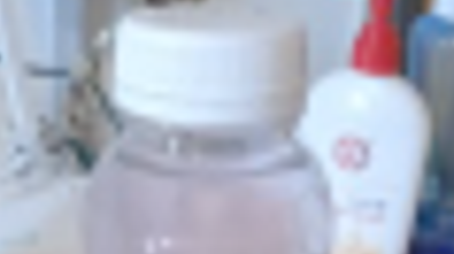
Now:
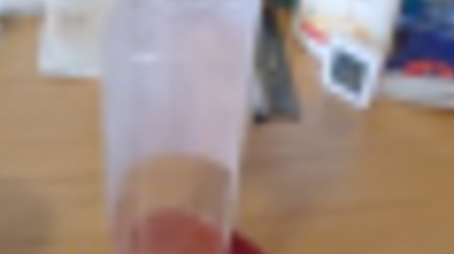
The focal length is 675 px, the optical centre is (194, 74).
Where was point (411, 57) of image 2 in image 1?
out of view
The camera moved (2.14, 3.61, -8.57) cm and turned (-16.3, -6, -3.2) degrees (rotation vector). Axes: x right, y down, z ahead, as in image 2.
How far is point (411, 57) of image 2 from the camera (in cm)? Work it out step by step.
In image 1: out of view, so can't triangulate
Depth ≈ 47.0 cm
